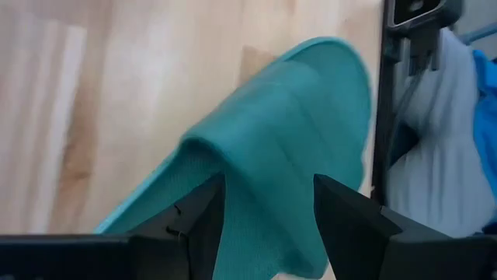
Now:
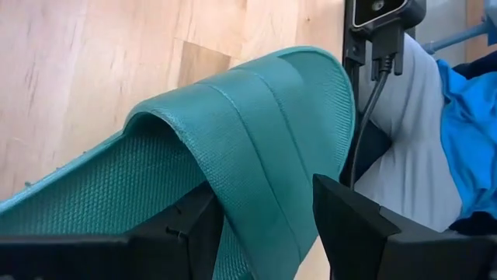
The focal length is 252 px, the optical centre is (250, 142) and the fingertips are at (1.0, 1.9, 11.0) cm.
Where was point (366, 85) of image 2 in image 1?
[402, 81]
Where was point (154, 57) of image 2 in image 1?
[221, 61]
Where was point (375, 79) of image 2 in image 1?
[412, 75]
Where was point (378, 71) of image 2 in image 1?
[415, 68]
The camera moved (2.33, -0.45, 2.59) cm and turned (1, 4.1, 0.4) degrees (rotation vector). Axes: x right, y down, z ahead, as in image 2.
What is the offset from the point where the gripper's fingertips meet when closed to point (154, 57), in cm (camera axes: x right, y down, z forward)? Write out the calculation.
Same point in image 1: (221, 61)
Lens distortion: small
With the camera's turn undone = (221, 61) rotated by (-1, -4.1, -0.4) degrees = (202, 65)
Shift in x = 202 - 154 = 48 px
Pixels from centre = 202 - 250 = -48 px
Depth = (focal length · move right - pixels from centre · move ahead) / shift = (252 · 2.33 - (-48) · 2.59) / 48 = (587.16 - (-124.32)) / 48 = 711.48 / 48 = 14.8 cm
Right of the camera = (x - centre x) · depth / focal length = (154 - 250) · 14.8 / 252 = -5.6 cm
Down from the camera = (y - centre y) · depth / focal length = (57 - 142) · 14.8 / 252 = -5.0 cm
From the fingertips = (right, down, depth) - fingertips = (-5.6, -5.0, 14.8) - (1.0, 1.9, 11.0) = (-6.6, -6.9, 3.8) cm
If I closed now, would that point be between the fingertips? no
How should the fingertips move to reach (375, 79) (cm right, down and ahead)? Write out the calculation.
Same point in image 1: (412, 75)
Lens distortion: small
With the camera's turn undone = (412, 75) rotated by (-1, -4.1, -0.4) degrees = (387, 81)
Shift in x = 387 - 375 = 12 px
Pixels from centre = 387 - 250 = 137 px
Depth = (focal length · move right - pixels from centre · move ahead) / shift = (252 · 2.33 - 137 · 2.59) / 12 = (587.16 - 354.83) / 12 = 232.33 / 12 = 19.4 cm
Right of the camera = (x - centre x) · depth / focal length = (375 - 250) · 19.4 / 252 = 9.6 cm
Down from the camera = (y - centre y) · depth / focal length = (79 - 142) · 19.4 / 252 = -4.8 cm
From the fingertips = (right, down, depth) - fingertips = (9.6, -4.8, 19.4) - (1.0, 1.9, 11.0) = (8.6, -6.7, 8.4) cm
If I closed now, would that point be between the fingertips? no
